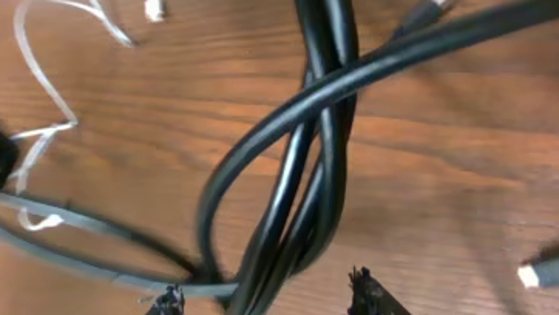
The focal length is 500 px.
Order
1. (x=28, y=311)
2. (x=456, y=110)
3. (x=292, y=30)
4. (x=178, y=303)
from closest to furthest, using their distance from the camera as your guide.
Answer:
(x=178, y=303) → (x=456, y=110) → (x=292, y=30) → (x=28, y=311)

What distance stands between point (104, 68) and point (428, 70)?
279 millimetres

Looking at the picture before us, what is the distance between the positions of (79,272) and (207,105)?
0.562 ft

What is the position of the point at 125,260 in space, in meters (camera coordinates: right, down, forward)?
(-0.110, 0.073, 0.352)

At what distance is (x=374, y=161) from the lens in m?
0.251

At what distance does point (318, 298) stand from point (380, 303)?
0.178 metres

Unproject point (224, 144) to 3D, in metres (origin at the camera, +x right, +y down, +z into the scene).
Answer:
(-0.035, -0.008, 0.314)

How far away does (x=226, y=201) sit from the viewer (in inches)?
11.98

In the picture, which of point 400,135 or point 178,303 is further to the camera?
point 400,135

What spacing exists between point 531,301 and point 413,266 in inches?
1.92

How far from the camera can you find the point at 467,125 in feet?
0.745

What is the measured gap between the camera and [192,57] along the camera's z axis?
34.7 cm

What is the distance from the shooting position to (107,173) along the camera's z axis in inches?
15.08

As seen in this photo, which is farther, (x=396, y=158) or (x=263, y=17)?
(x=263, y=17)

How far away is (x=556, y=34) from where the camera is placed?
0.695 feet

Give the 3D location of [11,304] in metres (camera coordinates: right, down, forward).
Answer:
(-0.241, 0.133, 0.436)

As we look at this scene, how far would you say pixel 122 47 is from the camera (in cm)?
40.2

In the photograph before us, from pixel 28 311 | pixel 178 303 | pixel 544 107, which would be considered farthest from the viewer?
pixel 28 311

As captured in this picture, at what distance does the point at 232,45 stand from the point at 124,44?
0.124 meters

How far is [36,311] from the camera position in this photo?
41.0 cm

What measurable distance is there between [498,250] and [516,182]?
2.9 centimetres

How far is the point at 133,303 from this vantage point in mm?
340

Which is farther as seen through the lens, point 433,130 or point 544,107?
point 433,130
